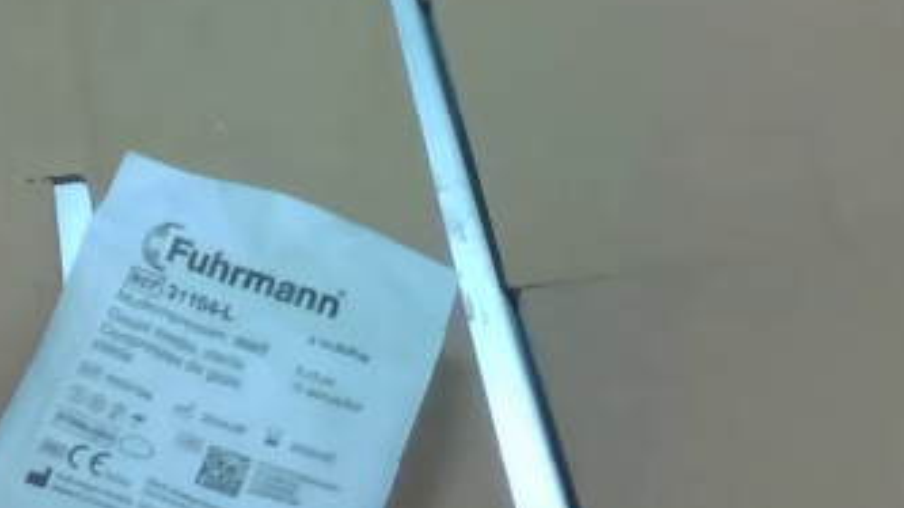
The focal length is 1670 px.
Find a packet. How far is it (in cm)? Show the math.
Location: (204, 408)
Edge pixels: (38, 347), (394, 473)
Apparent span = √((394 - 38)² + (473 - 347)²) = 378 px
Physical span ≈ 7.0 cm
Depth = focal length · physical span / apparent span = 1670 · 7.0 / 378 = 30.9 cm
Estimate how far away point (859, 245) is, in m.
0.361
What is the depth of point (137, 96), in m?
0.386
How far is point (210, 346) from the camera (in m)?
0.319
